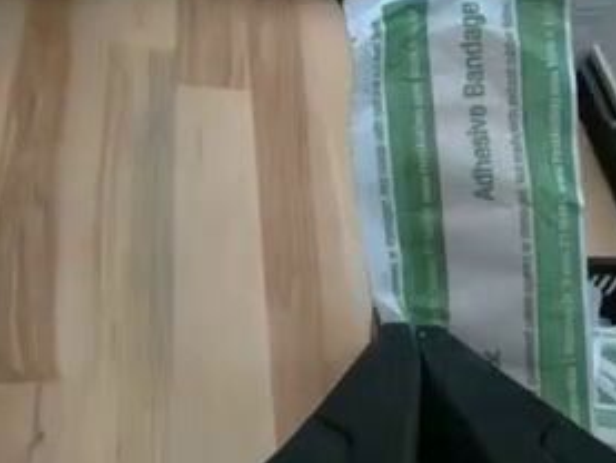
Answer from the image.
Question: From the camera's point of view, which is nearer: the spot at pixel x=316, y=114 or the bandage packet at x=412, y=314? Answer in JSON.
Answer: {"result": "bandage packet at x=412, y=314"}

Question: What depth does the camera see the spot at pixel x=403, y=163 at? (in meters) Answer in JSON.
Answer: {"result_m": 0.117}

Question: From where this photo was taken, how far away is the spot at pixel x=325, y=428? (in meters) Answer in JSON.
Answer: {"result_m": 0.073}

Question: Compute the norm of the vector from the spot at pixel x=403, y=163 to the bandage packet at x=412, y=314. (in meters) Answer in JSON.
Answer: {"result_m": 0.024}

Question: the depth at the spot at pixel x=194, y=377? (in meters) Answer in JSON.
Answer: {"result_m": 0.323}

